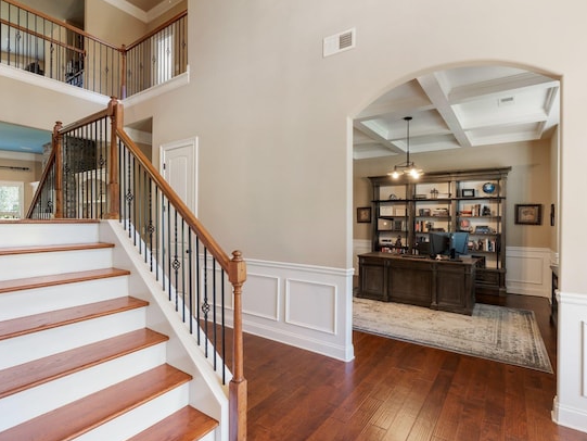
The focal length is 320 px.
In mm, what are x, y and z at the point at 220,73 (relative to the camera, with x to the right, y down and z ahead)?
(-955, -1928, 4181)

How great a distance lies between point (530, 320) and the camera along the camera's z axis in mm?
4438

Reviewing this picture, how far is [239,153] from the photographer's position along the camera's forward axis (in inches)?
157

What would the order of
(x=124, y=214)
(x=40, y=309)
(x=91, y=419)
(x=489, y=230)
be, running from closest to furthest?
(x=91, y=419)
(x=40, y=309)
(x=124, y=214)
(x=489, y=230)

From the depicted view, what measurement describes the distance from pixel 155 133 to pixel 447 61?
425cm

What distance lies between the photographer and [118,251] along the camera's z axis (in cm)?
258

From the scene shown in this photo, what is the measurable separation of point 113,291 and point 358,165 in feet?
22.7

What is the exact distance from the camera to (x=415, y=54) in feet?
9.26

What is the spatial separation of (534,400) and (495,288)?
167 inches

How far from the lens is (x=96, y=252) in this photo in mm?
2521

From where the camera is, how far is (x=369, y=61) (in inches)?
121

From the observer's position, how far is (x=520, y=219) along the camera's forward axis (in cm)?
632

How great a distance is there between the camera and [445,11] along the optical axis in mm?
2687

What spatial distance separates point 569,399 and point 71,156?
7.64 metres

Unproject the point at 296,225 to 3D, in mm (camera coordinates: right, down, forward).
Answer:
(36, 55, 3524)

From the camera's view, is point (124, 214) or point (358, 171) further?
point (358, 171)

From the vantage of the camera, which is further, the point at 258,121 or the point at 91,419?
the point at 258,121

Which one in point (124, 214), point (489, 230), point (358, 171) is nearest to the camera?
point (124, 214)

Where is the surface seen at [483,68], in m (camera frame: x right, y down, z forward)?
(2.14, -1.71, 3.63)

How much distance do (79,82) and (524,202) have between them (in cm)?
928

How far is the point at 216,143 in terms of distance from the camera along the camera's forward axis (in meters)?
4.20

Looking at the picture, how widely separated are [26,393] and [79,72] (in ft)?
23.1

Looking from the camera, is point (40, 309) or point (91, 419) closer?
point (91, 419)
